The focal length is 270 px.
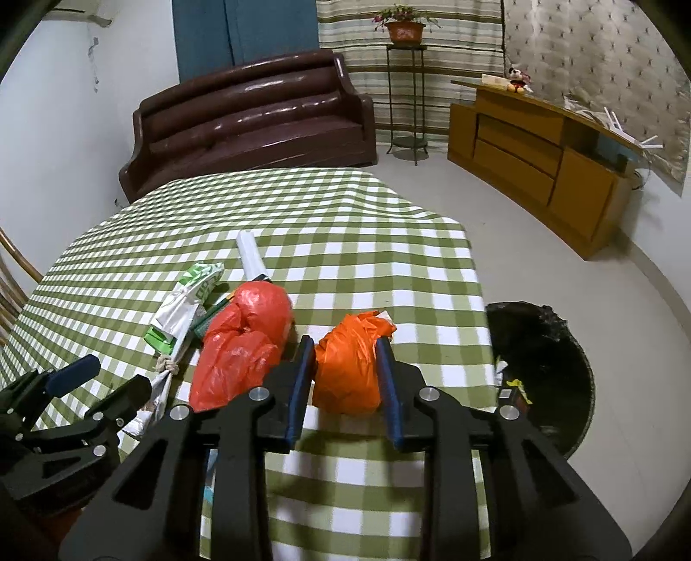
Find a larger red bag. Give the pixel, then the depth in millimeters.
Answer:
(242, 350), 114 millimeters

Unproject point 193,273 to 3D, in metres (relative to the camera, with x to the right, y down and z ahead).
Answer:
(-0.123, -0.005, 0.189)

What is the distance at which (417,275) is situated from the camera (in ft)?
0.621

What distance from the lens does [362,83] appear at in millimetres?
1760

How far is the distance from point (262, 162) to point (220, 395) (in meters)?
1.693

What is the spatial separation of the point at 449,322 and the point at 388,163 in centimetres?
188.6

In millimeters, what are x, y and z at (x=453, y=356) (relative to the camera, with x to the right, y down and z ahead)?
(62, 45, 142)

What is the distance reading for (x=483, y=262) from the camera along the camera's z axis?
1.015 meters

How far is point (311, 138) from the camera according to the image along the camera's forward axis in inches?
60.35

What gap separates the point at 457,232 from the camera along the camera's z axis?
0.760 ft

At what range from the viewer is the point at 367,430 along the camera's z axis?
12.0cm

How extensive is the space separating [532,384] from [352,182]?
38.5cm

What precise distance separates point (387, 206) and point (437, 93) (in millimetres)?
1963

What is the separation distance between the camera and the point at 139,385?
0.355 ft

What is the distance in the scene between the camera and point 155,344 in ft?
0.512

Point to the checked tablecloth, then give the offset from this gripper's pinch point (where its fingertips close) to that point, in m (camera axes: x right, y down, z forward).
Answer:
(380, 242), offset (0.028, -0.068, 0.093)

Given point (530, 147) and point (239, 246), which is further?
point (530, 147)

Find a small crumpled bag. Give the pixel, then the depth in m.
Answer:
(352,360), 0.103 m

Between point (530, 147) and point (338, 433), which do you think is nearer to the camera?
point (338, 433)

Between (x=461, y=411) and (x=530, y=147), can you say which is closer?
(x=461, y=411)

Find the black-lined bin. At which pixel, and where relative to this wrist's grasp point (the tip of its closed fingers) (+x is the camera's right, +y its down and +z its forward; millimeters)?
(544, 367), offset (263, 80, 139)
